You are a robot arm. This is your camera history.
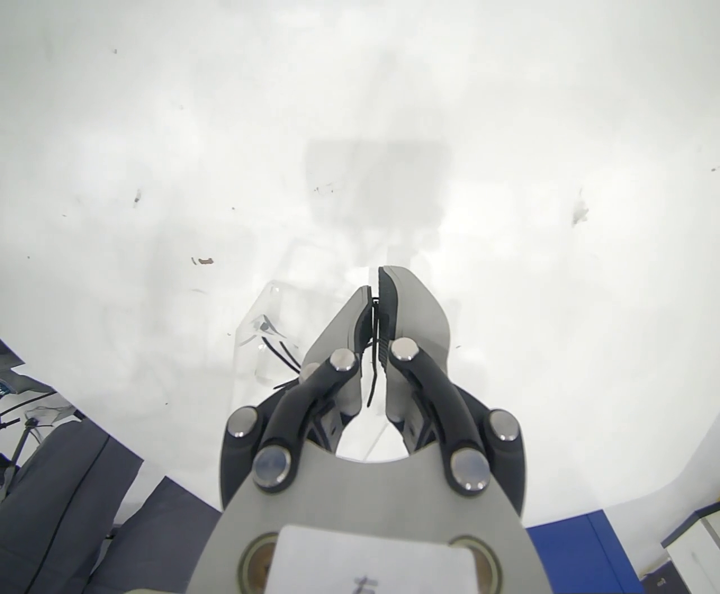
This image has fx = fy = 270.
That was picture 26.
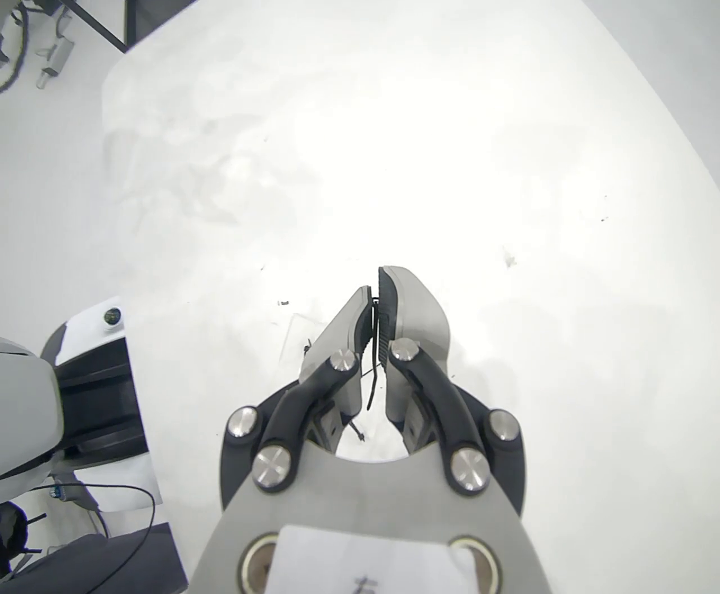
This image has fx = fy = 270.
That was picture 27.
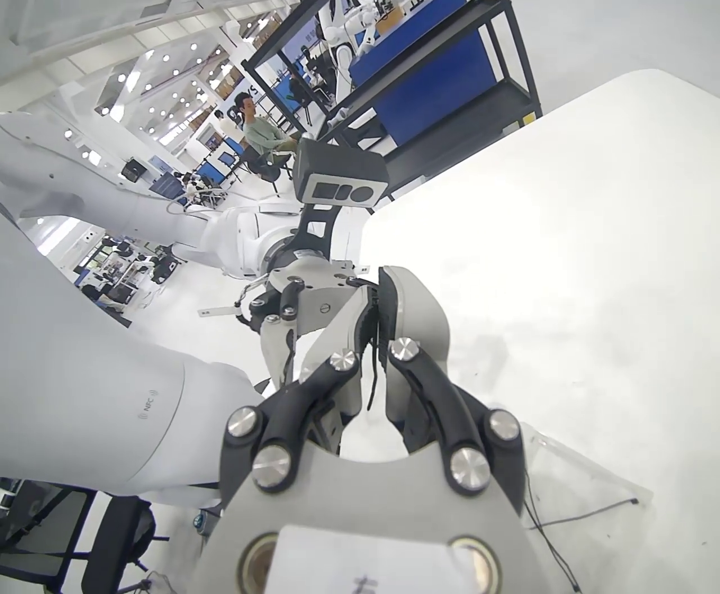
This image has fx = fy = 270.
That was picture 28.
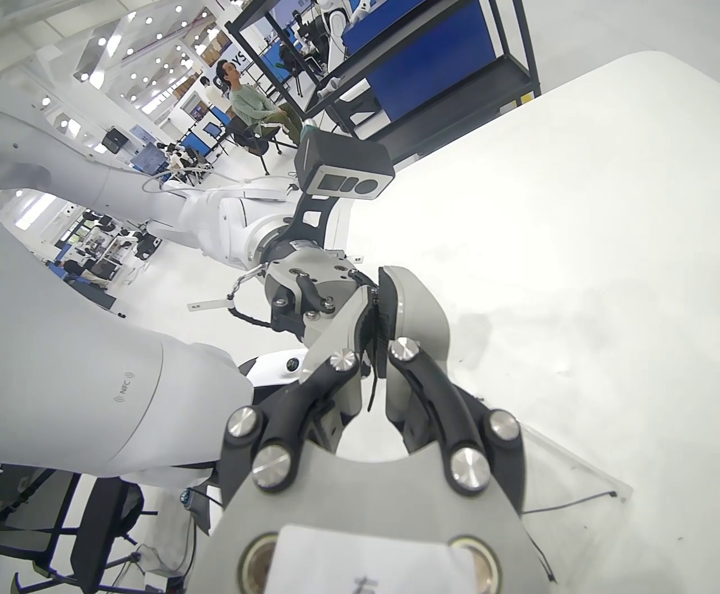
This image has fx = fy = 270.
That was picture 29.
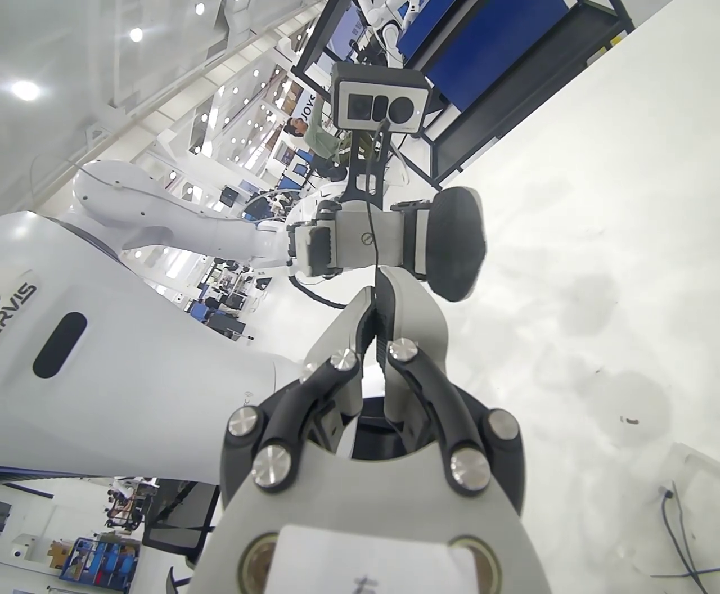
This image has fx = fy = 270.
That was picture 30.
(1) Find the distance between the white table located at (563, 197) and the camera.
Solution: Approximately 32.3 cm
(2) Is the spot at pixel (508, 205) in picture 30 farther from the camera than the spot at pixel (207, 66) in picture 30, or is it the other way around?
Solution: The spot at pixel (207, 66) in picture 30
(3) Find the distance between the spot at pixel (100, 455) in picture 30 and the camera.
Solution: Approximately 26.6 cm
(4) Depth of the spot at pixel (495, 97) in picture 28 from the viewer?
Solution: Approximately 110.2 cm
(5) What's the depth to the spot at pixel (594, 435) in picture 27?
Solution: Approximately 19.2 cm
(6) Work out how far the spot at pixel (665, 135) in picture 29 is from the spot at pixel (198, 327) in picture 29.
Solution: Approximately 277.3 cm
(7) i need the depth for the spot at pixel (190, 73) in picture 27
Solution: Approximately 32.0 cm
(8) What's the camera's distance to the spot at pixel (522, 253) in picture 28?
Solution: Approximately 35.1 cm
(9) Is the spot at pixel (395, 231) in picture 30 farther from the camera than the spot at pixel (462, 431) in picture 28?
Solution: Yes
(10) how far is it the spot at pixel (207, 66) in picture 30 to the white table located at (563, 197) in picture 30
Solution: Approximately 668.3 cm
